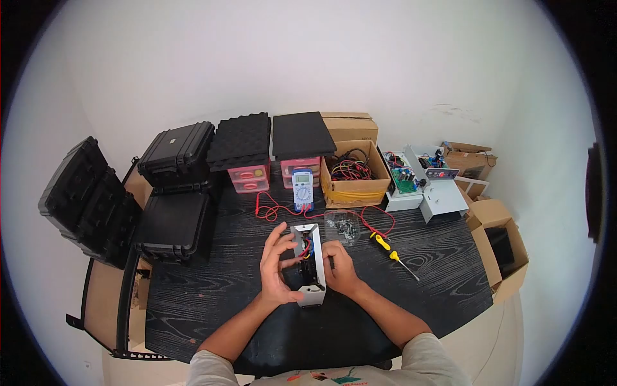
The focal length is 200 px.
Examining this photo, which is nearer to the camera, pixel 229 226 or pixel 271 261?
pixel 271 261

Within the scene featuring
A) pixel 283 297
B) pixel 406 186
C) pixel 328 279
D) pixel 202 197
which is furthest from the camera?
pixel 406 186

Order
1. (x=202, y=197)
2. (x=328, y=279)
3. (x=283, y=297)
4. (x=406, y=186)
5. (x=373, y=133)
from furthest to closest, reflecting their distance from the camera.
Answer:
(x=373, y=133), (x=406, y=186), (x=202, y=197), (x=328, y=279), (x=283, y=297)

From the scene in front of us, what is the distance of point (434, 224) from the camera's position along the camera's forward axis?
0.59m

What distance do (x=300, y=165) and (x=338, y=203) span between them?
178 mm

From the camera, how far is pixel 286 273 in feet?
1.77

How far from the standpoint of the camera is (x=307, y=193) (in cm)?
64.0

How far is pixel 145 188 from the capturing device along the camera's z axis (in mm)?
684

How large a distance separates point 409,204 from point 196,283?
75.2 cm

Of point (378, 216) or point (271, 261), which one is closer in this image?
point (271, 261)

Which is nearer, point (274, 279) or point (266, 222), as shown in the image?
point (274, 279)

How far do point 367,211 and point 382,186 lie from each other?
11.0 centimetres

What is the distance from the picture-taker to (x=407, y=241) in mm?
570

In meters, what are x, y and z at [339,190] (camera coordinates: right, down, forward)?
(0.119, -0.006, 0.587)

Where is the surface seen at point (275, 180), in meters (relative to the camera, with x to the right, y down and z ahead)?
(-0.095, -0.048, 0.760)

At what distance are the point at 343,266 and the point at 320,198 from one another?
34.1 centimetres

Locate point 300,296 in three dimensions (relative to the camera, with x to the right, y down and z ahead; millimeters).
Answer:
(-1, 171, 293)

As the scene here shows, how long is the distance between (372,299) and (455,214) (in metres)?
0.52

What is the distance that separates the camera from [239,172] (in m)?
0.66

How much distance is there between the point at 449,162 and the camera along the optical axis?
4.237 ft

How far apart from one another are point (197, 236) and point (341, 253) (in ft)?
1.26

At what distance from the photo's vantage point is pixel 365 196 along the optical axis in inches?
24.05

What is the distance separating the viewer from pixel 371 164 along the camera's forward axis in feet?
2.24
